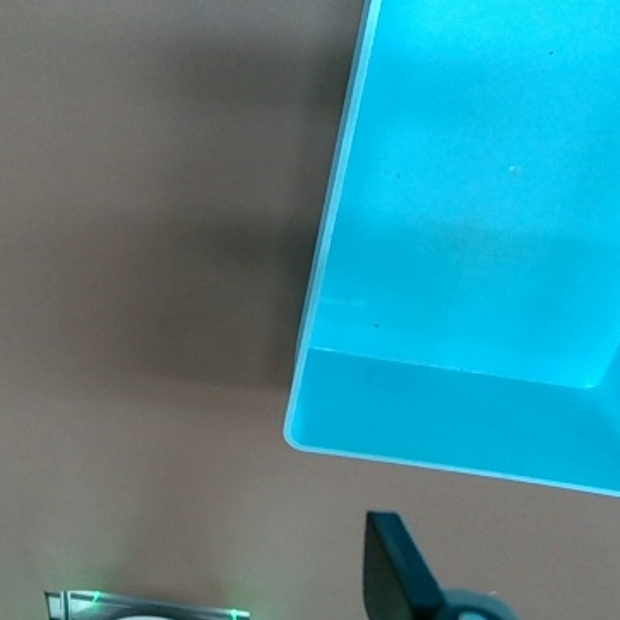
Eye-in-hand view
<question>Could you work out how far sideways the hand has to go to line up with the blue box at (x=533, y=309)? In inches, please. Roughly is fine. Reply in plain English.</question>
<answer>The left-right offset of the blue box at (x=533, y=309) with respect to the end effector is 9 in right.</answer>
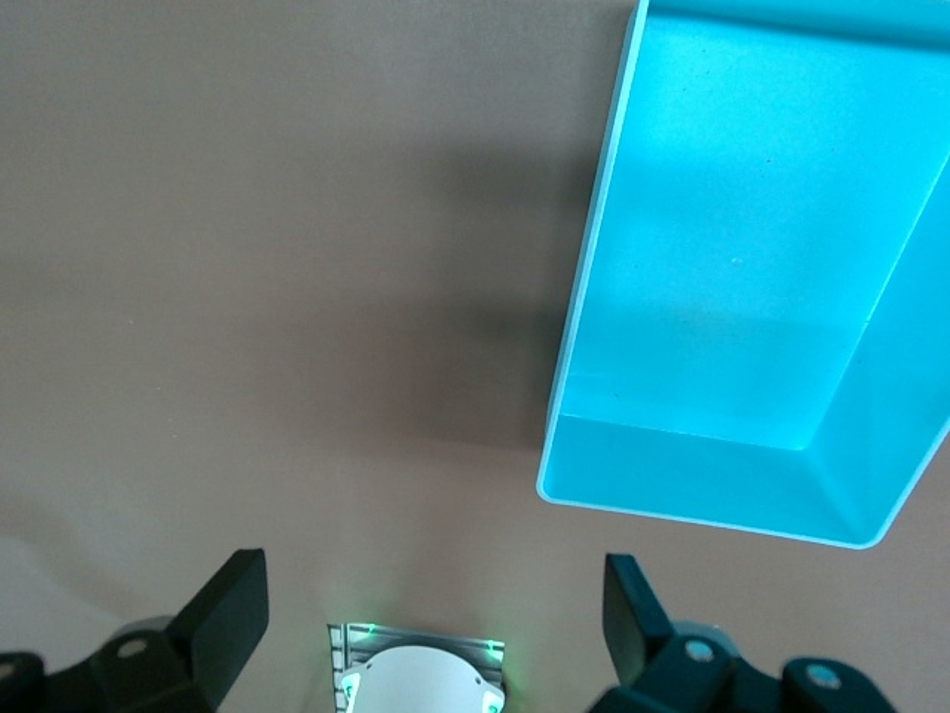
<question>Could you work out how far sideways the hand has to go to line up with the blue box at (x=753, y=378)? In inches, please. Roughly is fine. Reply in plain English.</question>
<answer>The left-right offset of the blue box at (x=753, y=378) with respect to the end effector is 9 in right.</answer>
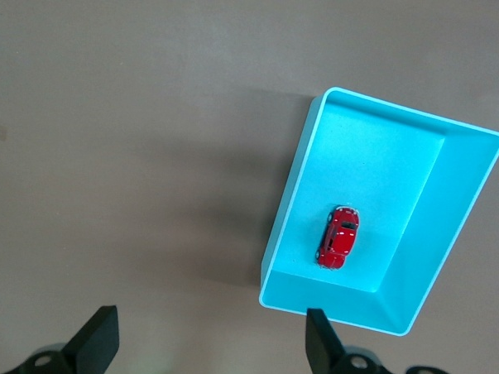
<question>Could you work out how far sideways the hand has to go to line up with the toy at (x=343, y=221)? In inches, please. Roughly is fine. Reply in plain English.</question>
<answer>The left-right offset of the toy at (x=343, y=221) with respect to the end effector is 7 in right.</answer>
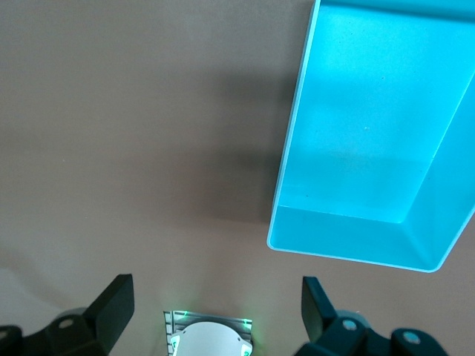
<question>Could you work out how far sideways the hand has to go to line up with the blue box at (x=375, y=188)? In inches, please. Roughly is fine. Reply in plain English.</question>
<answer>The left-right offset of the blue box at (x=375, y=188) with respect to the end effector is 9 in right.</answer>
